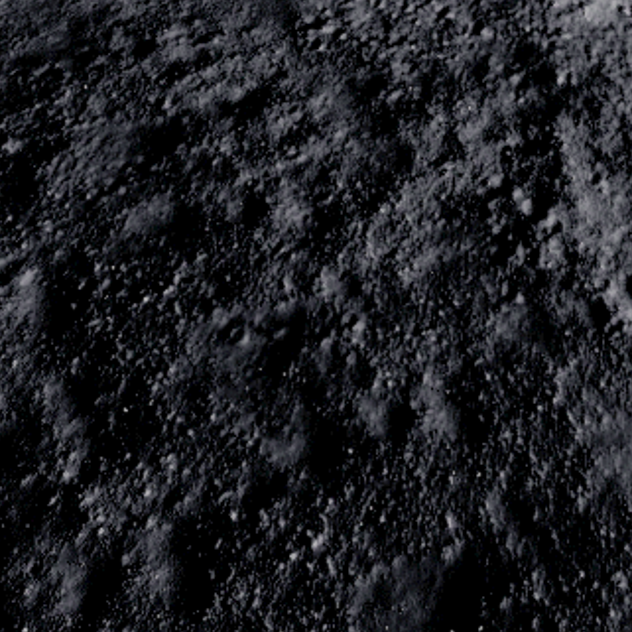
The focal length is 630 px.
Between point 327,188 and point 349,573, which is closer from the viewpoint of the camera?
point 349,573

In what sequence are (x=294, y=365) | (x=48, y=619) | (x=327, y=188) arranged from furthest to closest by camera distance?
(x=327, y=188) → (x=294, y=365) → (x=48, y=619)

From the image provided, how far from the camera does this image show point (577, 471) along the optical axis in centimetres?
845

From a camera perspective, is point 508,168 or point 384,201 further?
point 508,168

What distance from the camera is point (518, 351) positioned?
9473 mm

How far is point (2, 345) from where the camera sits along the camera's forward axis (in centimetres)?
837

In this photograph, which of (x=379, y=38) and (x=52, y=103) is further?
(x=379, y=38)

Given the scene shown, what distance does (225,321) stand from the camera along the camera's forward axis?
29.6 feet

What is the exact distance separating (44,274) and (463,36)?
1024cm

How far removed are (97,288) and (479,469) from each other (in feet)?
19.2

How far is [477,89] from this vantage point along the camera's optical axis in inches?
515

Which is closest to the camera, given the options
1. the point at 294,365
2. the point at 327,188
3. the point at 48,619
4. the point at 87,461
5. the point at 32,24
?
the point at 48,619

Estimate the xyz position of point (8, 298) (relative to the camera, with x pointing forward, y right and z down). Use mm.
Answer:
(8747, -4144, -201)

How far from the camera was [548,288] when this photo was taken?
405 inches

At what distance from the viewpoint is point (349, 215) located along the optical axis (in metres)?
10.5

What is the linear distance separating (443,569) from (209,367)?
4.01 meters

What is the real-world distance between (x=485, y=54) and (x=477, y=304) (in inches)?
269

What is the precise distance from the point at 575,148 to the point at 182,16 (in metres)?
8.07

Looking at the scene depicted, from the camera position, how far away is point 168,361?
856 centimetres

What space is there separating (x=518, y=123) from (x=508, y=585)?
905 cm

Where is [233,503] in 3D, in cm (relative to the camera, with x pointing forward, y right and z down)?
(761, -100, 231)

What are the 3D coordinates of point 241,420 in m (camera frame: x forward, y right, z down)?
(8.22, -0.96, 1.40)

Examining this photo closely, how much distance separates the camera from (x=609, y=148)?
12910 millimetres
